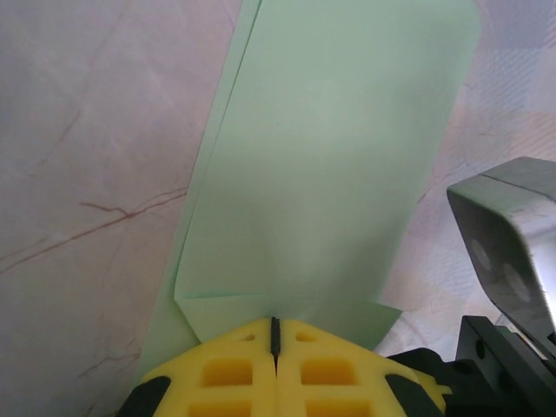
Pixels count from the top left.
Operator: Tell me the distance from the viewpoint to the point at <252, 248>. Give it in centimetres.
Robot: 8.0 cm
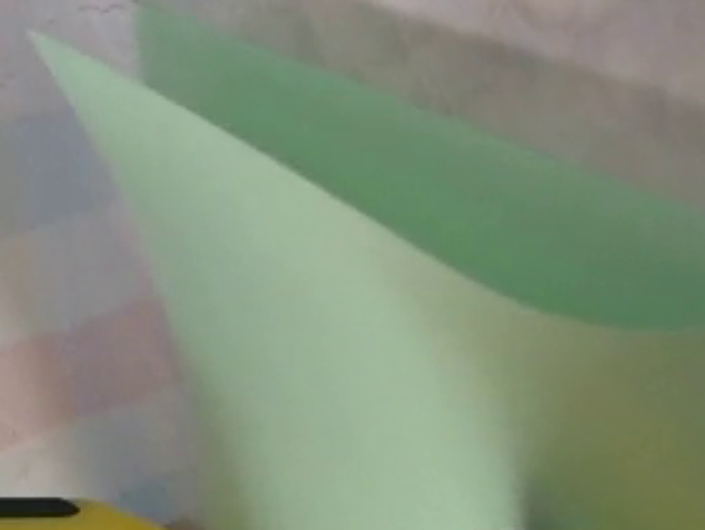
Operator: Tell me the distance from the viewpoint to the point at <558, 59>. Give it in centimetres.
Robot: 7.0 cm
